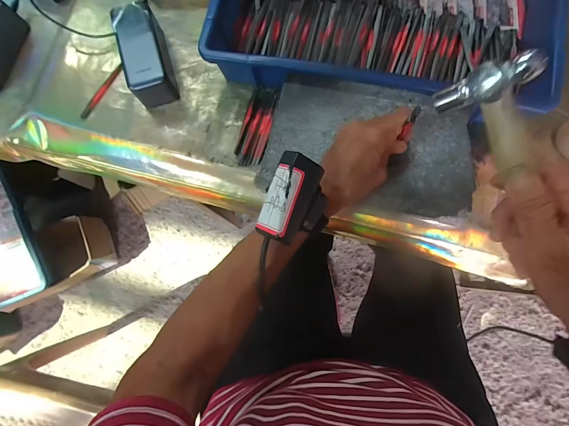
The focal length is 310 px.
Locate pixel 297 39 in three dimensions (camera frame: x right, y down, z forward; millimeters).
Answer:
(18, -237, 426)

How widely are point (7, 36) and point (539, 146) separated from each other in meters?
0.784

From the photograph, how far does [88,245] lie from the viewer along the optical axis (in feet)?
2.717

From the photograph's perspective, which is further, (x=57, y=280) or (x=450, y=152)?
(x=57, y=280)

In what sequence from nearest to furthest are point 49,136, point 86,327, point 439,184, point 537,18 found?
1. point 439,184
2. point 537,18
3. point 49,136
4. point 86,327

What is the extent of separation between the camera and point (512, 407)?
80.9 cm

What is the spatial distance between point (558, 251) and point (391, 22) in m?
0.349

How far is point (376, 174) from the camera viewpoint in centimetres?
28.4

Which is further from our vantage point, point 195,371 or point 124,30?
point 124,30

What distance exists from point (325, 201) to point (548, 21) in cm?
38.1

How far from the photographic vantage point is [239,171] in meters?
0.435

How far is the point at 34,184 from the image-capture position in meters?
0.815

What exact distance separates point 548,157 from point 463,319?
0.622 m

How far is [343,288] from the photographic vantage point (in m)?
0.911

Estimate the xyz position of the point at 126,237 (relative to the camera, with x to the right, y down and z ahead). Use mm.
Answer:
(-488, 75, 970)

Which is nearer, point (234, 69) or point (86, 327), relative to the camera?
point (234, 69)

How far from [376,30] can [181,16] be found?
0.290 m

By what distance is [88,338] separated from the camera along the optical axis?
849 millimetres

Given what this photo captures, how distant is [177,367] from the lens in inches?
9.08

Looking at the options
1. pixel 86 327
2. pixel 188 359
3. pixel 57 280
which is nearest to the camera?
pixel 188 359

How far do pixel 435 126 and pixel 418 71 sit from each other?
0.283ft

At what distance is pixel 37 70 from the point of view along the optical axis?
490 mm

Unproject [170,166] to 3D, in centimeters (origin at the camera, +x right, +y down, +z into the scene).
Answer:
(-16.0, -6.5, 44.2)
